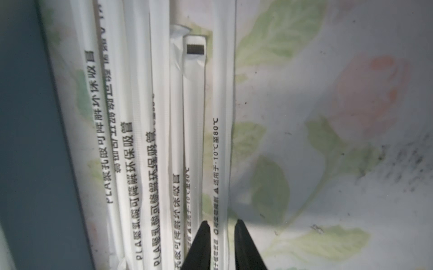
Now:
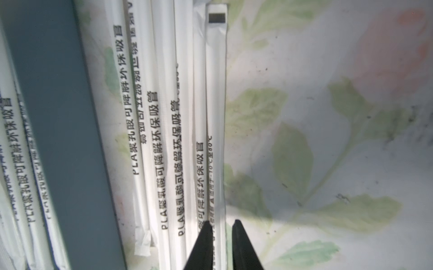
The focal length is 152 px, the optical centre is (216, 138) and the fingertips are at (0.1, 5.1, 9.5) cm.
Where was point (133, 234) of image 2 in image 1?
[107, 260]
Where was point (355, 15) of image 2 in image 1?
[332, 57]
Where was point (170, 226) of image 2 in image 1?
[145, 256]
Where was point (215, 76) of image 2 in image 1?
[192, 109]
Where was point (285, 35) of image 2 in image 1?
[264, 71]
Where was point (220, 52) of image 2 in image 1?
[198, 85]
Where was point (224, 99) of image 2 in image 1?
[202, 130]
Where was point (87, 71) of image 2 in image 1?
[57, 93]
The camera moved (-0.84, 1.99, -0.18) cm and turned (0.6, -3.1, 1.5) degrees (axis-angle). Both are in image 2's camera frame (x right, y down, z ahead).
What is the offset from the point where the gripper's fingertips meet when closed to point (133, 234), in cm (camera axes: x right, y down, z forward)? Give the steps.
In image 1: (107, 260)
Lens distortion: small
Corrected for the turn = (107, 260) rotated by (-0.6, 3.1, -1.5) degrees = (121, 261)
Parallax in y = 261 - 234 = 27 px
Pixels from centre = 261 - 138 = 123 px
Depth = (focal length * move down - pixels from centre * move ahead) / parallax = (152 * 1.99 - 123 * (-0.18)) / 27 = (302.48 - (-22.14)) / 27 = 324.62 / 27 = 12.0 cm
Right of the camera ~ -6.6 cm
Down from the camera ~ 7.1 cm
Offset = (right, down, depth) - fingertips = (-6.6, 7.1, 12.0) - (0.1, 5.1, 9.5) = (-6.7, 2.0, 2.5) cm
Between the fingers? no
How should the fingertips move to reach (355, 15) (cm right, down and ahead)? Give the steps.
In image 1: (332, 57)
Lens distortion: small
Corrected for the turn = (332, 57) rotated by (-0.6, 3.1, -1.5) degrees = (343, 52)
Parallax in y = 52 - 15 = 37 px
Pixels from centre = 52 - 138 = -86 px
Depth = (focal length * move down - pixels from centre * move ahead) / parallax = (152 * 1.99 - (-86) * (-0.18)) / 37 = (302.48 - 15.48) / 37 = 287 / 37 = 7.8 cm
Right of the camera ~ 7.1 cm
Down from the camera ~ -6.0 cm
Offset = (right, down, depth) - fingertips = (7.1, -6.0, 7.8) - (0.1, 5.1, 9.5) = (7.0, -11.1, -1.7) cm
Between the fingers? no
